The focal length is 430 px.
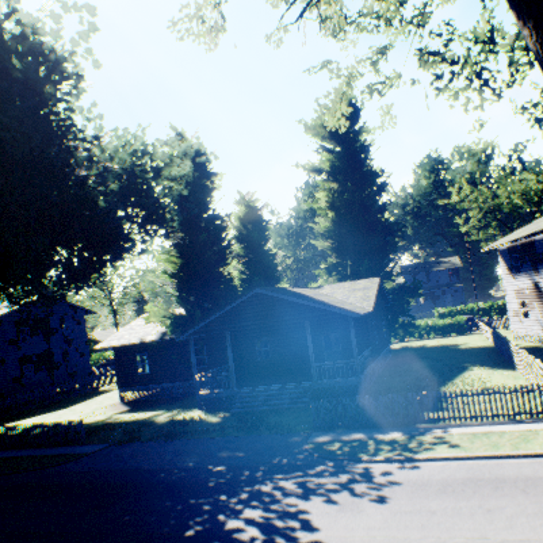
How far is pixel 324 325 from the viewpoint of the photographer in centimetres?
2893

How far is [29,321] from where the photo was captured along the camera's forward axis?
144 ft

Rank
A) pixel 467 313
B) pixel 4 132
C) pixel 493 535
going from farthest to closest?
pixel 467 313 > pixel 4 132 > pixel 493 535

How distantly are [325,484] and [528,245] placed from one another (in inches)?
1039

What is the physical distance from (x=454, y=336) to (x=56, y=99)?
3983 centimetres

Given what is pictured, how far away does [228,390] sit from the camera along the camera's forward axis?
1012 inches

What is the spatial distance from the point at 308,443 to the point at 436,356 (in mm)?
19932

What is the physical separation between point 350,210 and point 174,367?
20.0 meters

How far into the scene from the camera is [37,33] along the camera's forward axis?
79.8ft

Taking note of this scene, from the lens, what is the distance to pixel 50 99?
25.8 metres

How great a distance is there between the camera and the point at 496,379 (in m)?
22.0

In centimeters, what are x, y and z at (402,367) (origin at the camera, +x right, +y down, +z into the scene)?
(948, 694, 3016)

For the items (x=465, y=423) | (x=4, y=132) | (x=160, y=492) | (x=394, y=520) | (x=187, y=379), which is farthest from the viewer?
(x=187, y=379)

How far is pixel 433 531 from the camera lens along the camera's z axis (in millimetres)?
9070

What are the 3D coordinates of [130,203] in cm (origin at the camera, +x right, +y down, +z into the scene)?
(-1009, -485, 3268)

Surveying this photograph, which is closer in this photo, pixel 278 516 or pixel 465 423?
pixel 278 516

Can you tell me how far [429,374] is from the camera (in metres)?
26.2

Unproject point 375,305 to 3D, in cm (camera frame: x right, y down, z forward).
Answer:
(808, 265, 3250)

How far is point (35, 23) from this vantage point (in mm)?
24287

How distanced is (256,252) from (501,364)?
25.9 metres

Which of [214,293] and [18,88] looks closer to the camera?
[18,88]

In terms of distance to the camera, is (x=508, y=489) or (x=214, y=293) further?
(x=214, y=293)

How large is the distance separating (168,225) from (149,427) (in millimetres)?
14804
